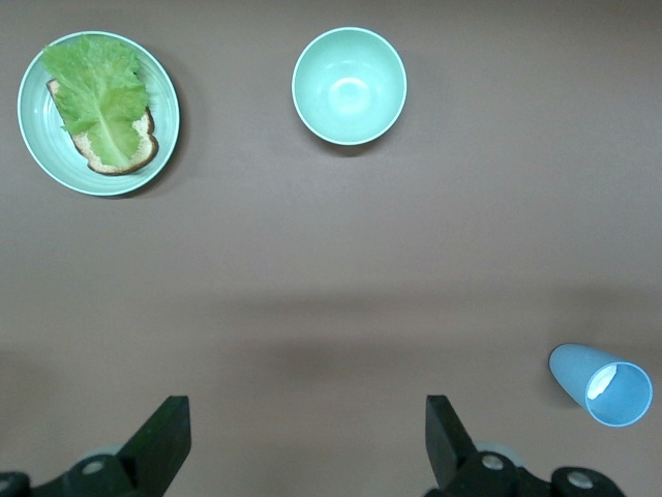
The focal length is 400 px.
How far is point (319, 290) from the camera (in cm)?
55.2
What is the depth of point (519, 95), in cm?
52.8
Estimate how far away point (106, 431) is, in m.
0.57
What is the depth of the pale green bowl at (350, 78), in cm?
46.8
